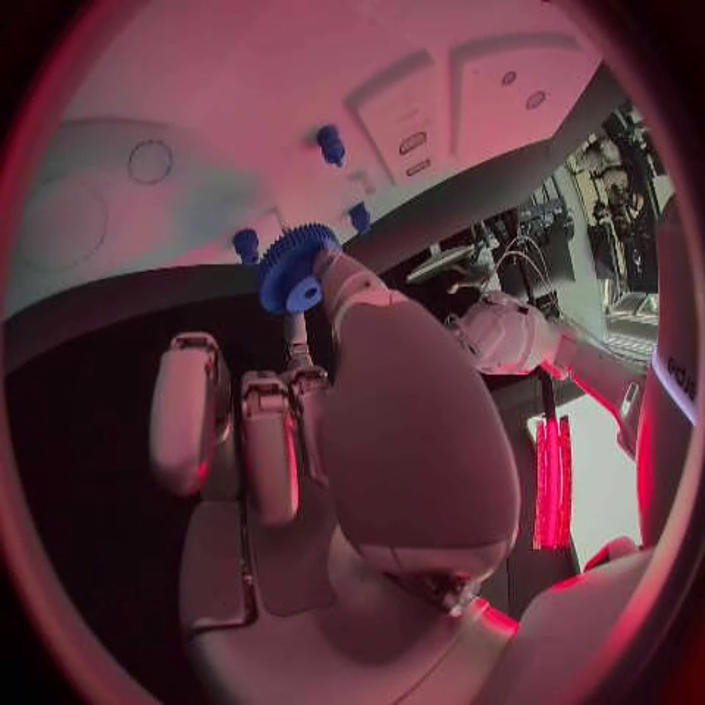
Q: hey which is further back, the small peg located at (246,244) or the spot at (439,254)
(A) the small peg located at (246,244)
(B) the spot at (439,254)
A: (B) the spot at (439,254)
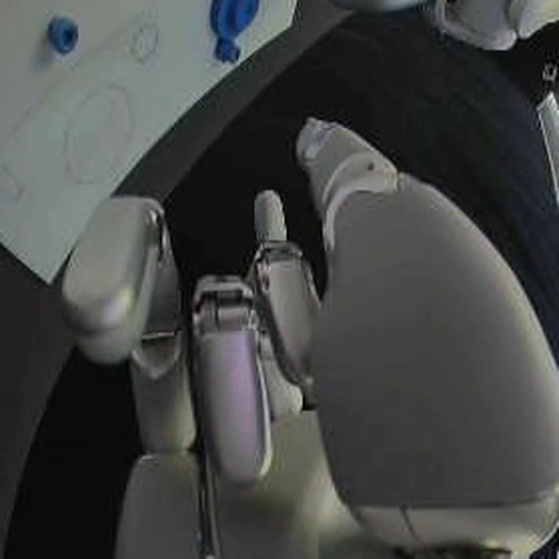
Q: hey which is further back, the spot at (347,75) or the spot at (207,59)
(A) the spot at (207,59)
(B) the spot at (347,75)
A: (B) the spot at (347,75)
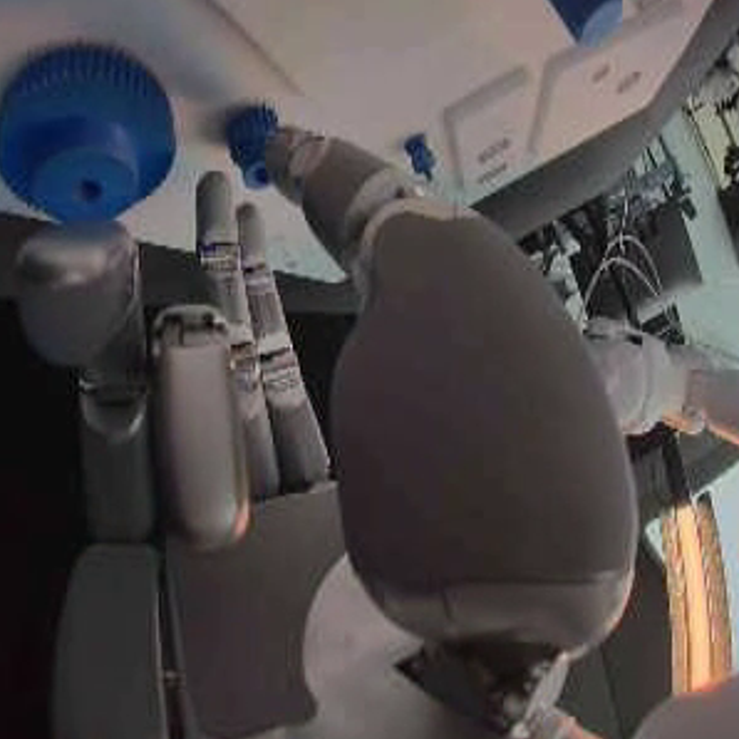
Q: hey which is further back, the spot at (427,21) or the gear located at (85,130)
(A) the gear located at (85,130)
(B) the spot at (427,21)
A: (B) the spot at (427,21)
